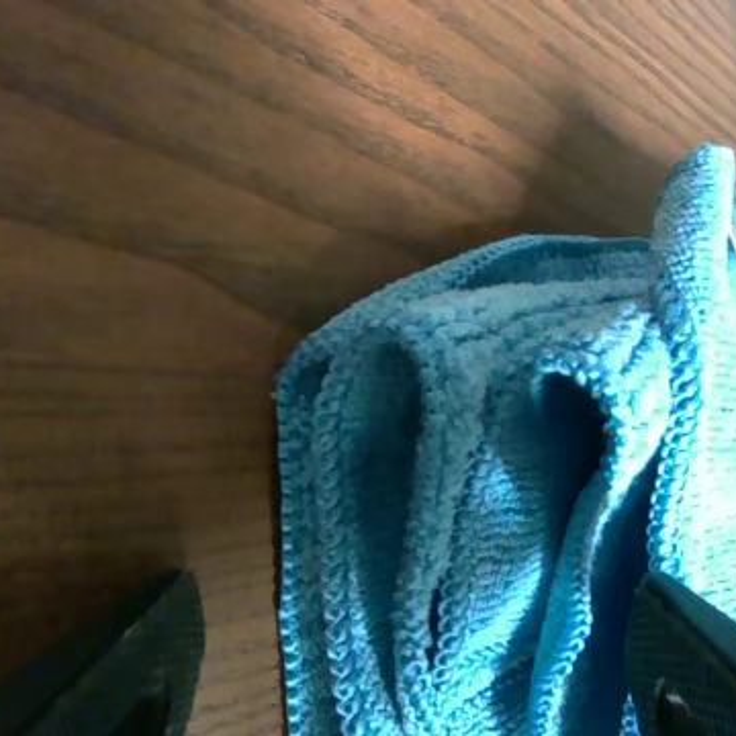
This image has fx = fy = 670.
- Quick one: gripper-relative move to the blue cloth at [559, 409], all three components in millimeters?
- right 23 mm, up 24 mm and forward 14 mm
